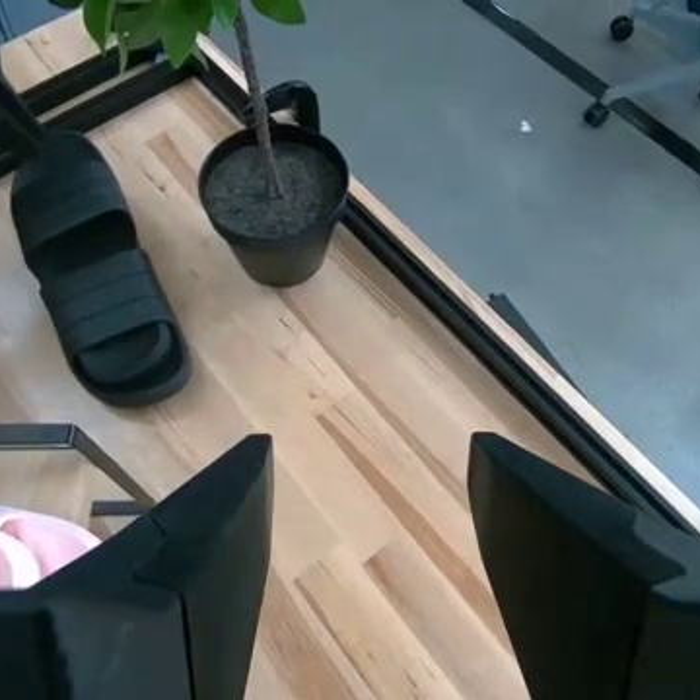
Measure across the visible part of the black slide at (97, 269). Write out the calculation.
Actual span ≈ 8.9 cm
Edge pixels: (41, 293), (141, 251)
Span in pixels = sqrt((141 - 41)^2 + (293 - 251)^2) = 108 px
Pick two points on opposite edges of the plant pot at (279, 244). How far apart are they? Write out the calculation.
Actual span ≈ 12.2 cm
Edge pixels: (224, 238), (341, 155)
Span in pixels = sqrt((341 - 224)^2 + (238 - 155)^2) = 143 px
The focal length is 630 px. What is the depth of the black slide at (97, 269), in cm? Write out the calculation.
Depth = focal length * actual span / span in pixels = 630 * 8.9 / 108 = 51.9 cm
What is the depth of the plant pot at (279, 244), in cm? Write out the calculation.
Depth = focal length * actual span / span in pixels = 630 * 12.2 / 143 = 53.7 cm
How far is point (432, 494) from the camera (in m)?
0.491
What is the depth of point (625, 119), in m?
1.879
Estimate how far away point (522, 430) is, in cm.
51.2
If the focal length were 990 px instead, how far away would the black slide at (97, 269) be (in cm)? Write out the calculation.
Depth = focal length * actual span / span in pixels = 990 * 8.9 / 108 = 81.6 cm
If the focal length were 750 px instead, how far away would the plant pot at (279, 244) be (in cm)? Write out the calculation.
Depth = focal length * actual span / span in pixels = 750 * 12.2 / 143 = 64.0 cm
